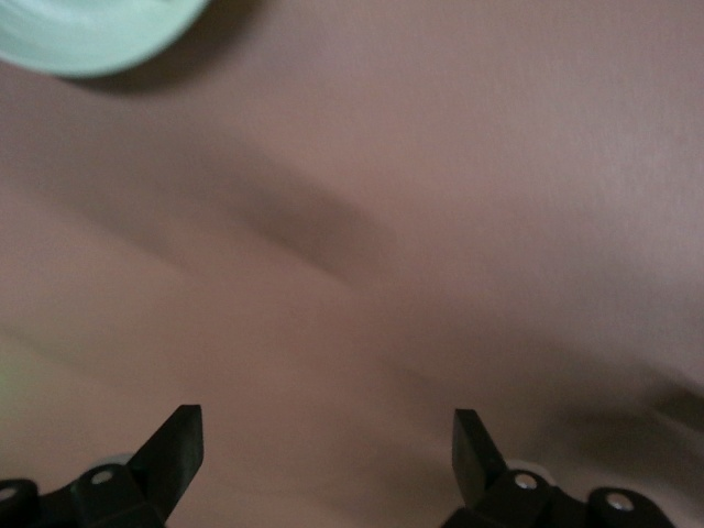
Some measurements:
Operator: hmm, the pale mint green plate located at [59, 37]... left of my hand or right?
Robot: left
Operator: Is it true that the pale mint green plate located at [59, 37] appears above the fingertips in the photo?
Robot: yes
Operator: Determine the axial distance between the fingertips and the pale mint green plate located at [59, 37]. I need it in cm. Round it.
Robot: 6cm
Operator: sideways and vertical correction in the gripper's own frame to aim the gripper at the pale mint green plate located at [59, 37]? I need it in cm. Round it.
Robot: left by 14cm, up by 17cm
